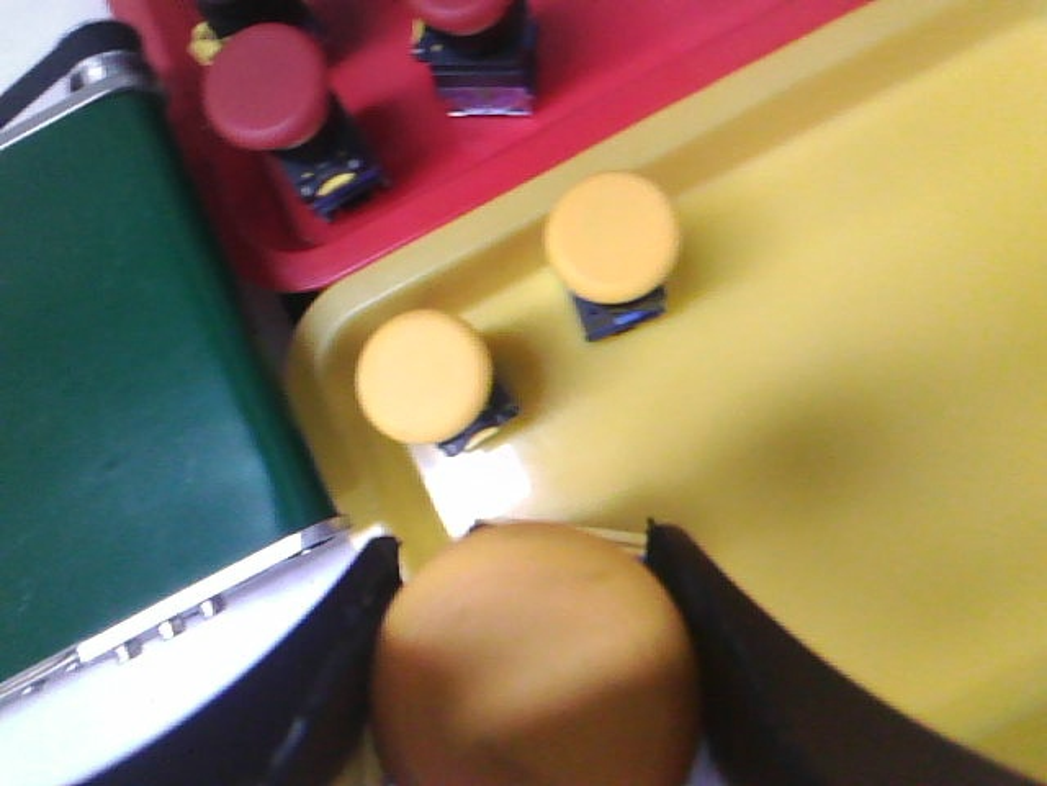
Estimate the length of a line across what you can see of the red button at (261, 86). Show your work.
Physical size ~ 3.7 cm
Endpoints: (203, 86), (326, 86)
Size in pixels = 326 - 203 = 123 px
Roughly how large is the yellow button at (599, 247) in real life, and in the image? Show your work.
Physical size ~ 3.7 cm
Endpoints: (560, 278), (666, 198)
Size in pixels = sqrt((666 - 560)**2 + (278 - 198)**2) = 133 px
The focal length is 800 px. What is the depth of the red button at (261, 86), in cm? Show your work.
Distance = focal length * physical size / size in pixels = 800 * 3.7 / 123 = 24.1 cm
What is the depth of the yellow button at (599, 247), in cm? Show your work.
Distance = focal length * physical size / size in pixels = 800 * 3.7 / 133 = 22.3 cm
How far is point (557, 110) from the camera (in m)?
0.306
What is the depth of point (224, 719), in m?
0.072
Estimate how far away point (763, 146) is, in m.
0.292
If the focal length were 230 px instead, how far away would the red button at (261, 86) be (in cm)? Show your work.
Distance = focal length * physical size / size in pixels = 230 * 3.7 / 123 = 6.9 cm
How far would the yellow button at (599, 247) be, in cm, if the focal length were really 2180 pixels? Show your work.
Distance = focal length * physical size / size in pixels = 2180 * 3.7 / 133 = 60.6 cm
